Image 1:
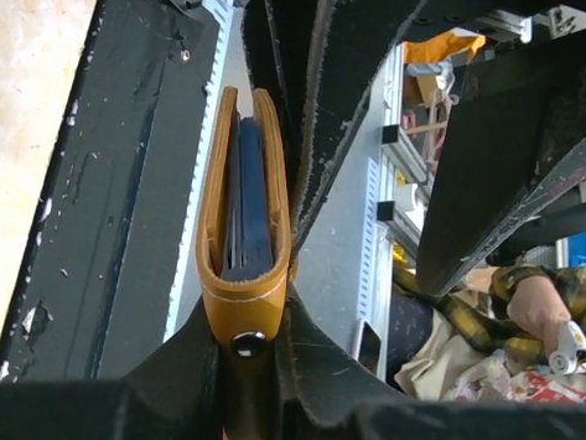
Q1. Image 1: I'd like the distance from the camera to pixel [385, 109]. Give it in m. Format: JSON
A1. {"value_m": 0.855}

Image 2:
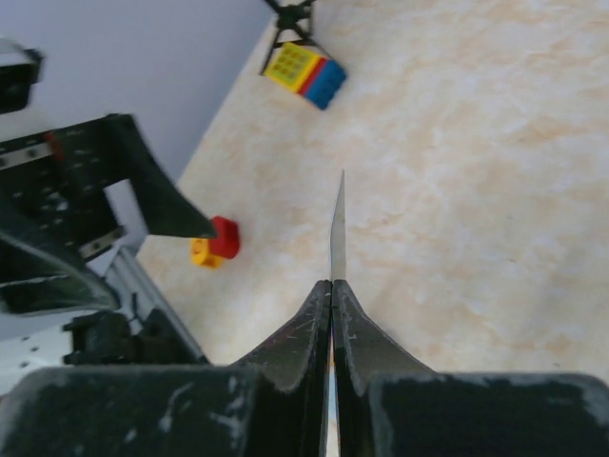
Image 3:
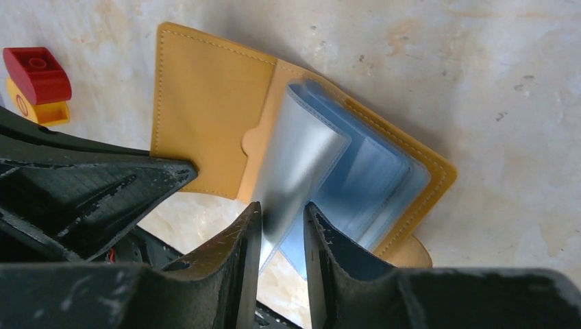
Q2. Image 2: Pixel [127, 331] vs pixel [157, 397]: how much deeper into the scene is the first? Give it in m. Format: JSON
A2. {"value_m": 0.535}

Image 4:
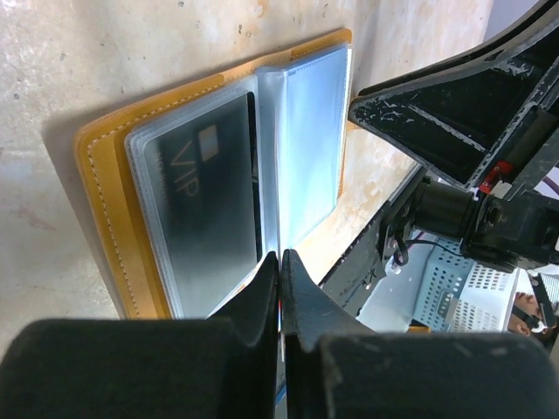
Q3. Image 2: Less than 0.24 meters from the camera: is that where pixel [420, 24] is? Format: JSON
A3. {"value": false}

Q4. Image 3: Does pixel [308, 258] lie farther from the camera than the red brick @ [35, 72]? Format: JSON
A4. {"value": false}

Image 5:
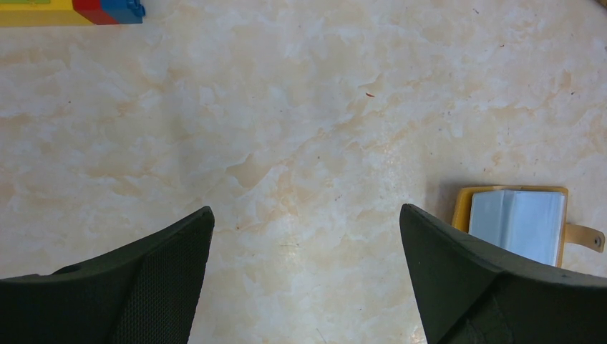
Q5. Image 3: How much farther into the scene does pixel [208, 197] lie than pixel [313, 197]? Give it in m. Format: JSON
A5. {"value_m": 0.098}

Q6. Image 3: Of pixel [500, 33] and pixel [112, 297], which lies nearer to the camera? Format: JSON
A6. {"value": "pixel [112, 297]"}

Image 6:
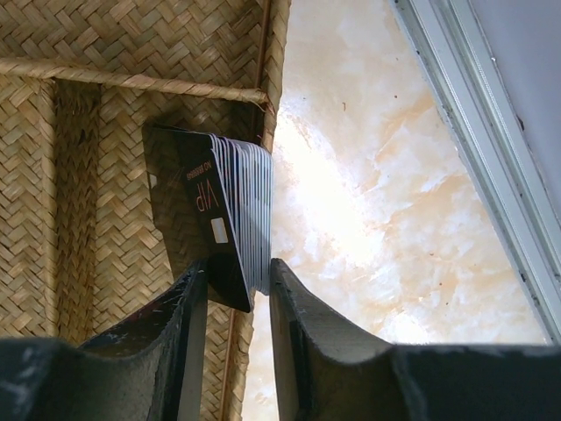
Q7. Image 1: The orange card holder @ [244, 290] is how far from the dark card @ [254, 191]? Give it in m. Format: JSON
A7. {"value_m": 0.030}

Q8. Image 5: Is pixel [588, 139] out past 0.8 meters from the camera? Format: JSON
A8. {"value": false}

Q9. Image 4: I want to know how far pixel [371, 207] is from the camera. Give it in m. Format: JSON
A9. {"value_m": 0.353}

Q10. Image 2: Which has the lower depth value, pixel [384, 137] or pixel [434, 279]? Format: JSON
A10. {"value": "pixel [434, 279]"}

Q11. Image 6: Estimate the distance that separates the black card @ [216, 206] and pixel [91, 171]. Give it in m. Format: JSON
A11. {"value_m": 0.088}

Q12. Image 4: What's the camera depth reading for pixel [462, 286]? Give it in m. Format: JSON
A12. {"value_m": 0.743}

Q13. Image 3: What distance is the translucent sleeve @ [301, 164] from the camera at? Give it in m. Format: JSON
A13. {"value_m": 0.132}

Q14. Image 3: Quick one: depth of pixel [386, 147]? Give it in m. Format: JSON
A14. {"value_m": 0.119}

